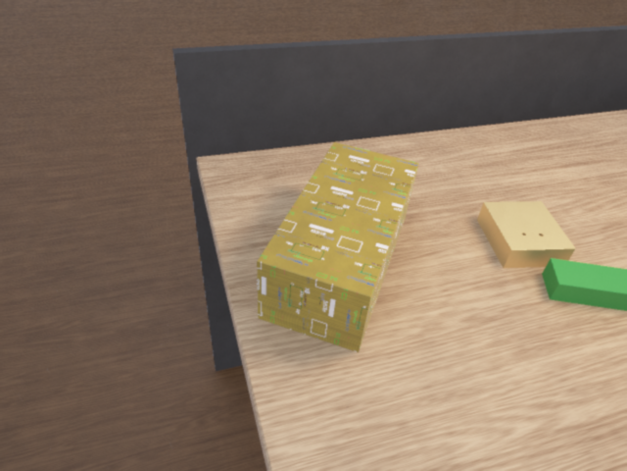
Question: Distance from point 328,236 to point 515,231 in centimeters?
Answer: 28.4

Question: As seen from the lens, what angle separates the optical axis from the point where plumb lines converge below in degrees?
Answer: 48

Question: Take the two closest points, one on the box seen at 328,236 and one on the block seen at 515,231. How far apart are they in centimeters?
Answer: 10.7

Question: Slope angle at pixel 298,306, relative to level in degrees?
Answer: 90

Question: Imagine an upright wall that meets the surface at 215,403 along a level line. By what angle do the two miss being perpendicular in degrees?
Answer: 0

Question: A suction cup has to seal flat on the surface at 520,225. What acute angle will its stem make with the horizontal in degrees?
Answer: 90

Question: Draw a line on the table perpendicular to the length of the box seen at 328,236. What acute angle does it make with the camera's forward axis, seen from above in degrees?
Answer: 70

